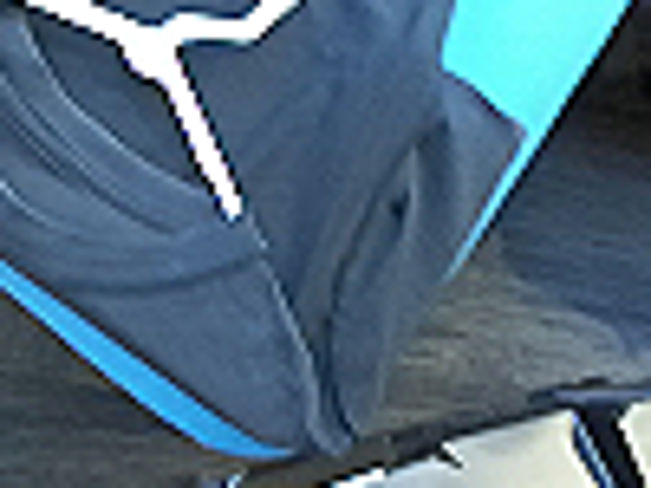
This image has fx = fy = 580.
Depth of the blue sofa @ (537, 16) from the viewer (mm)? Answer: That's 449 mm.
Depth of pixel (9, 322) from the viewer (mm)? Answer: That's 720 mm.
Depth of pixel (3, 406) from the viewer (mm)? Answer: That's 687 mm.
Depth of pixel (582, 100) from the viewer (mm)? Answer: That's 1171 mm.
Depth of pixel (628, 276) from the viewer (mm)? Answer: That's 1065 mm.
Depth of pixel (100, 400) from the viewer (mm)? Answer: That's 724 mm.
